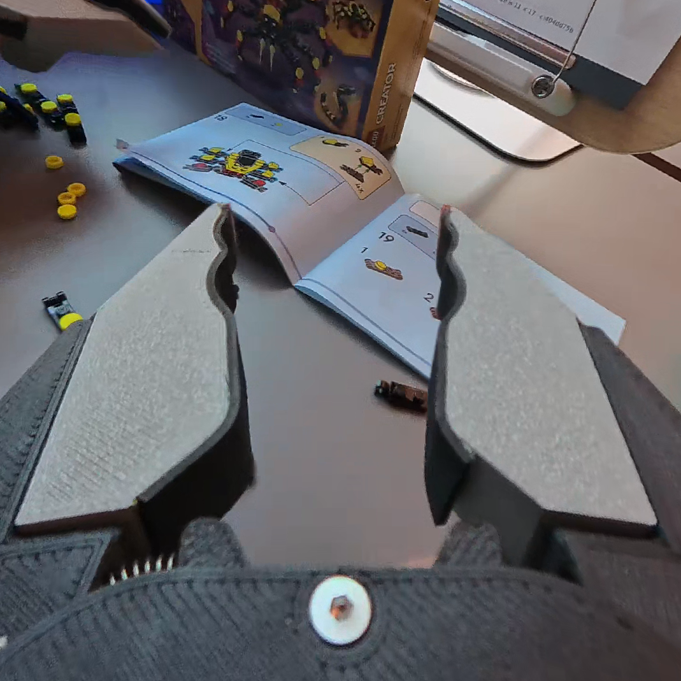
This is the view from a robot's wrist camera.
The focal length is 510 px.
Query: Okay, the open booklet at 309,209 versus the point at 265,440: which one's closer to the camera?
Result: The nearer one is the point at 265,440.
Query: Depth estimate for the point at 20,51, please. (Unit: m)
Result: Depth: 0.231 m.
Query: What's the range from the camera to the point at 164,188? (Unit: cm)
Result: Maybe 25.9 cm.
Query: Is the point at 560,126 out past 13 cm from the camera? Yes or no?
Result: yes
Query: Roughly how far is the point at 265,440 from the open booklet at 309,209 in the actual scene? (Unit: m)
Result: I'd say 0.113 m.
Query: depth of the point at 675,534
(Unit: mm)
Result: Depth: 65 mm.
